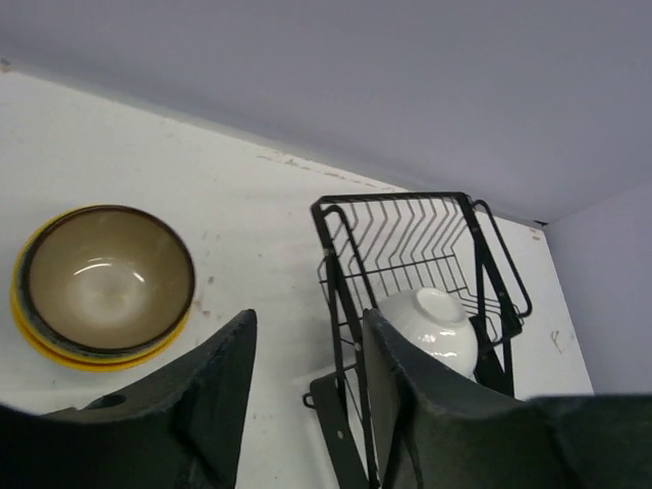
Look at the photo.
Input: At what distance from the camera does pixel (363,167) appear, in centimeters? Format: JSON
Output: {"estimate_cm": 65.3}
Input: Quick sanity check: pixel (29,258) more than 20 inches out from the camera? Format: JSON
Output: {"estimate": false}
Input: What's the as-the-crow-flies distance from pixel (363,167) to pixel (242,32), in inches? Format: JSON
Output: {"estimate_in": 11.5}
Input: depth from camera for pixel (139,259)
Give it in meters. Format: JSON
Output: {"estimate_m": 0.325}
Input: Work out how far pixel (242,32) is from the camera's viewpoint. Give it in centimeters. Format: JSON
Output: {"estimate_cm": 42.1}
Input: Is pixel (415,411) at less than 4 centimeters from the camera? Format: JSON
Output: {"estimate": false}
